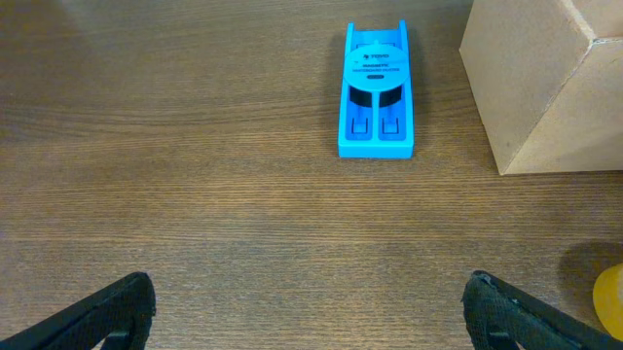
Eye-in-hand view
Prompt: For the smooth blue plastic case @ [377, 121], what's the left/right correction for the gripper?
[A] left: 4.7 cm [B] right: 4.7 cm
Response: [B]

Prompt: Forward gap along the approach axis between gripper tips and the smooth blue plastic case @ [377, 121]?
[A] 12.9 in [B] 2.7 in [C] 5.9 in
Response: [C]

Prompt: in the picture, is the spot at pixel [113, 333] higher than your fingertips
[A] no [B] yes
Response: [A]

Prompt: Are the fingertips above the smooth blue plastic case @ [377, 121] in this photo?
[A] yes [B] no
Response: [B]

